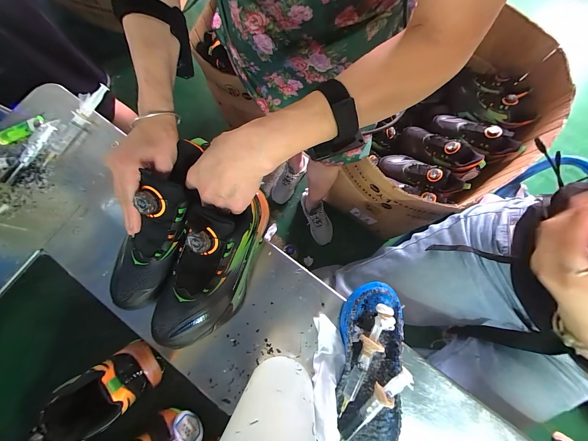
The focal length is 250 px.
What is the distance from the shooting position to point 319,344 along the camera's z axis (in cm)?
38.3

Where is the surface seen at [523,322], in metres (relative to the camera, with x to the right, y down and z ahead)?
(0.408, 0.183, 0.451)

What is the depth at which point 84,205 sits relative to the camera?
44.5 cm

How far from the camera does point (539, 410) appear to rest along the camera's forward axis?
0.426 meters

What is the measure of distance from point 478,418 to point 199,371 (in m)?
0.411

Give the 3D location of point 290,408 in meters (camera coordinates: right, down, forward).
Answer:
(-0.004, 0.193, 0.259)

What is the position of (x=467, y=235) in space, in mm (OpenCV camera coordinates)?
(361, 32, 527)

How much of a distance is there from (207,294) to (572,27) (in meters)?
2.360

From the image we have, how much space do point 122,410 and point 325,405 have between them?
270 millimetres

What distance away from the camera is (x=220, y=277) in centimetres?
33.1

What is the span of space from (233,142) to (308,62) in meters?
0.285

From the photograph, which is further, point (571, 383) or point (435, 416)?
point (571, 383)

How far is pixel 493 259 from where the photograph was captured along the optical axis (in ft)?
1.550

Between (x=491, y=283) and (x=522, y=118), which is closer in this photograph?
(x=491, y=283)

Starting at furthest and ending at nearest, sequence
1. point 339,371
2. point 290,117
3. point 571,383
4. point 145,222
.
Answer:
point 571,383 → point 339,371 → point 145,222 → point 290,117

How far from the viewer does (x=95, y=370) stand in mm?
344

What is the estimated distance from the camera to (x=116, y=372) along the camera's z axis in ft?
1.109

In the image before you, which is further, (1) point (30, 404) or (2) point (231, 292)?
(1) point (30, 404)

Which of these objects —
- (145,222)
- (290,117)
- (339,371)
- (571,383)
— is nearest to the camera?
(290,117)

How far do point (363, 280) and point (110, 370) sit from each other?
1.831 feet

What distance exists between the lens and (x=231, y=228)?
307 millimetres

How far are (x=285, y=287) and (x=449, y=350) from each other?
1.233ft

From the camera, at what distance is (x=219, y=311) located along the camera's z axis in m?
0.362
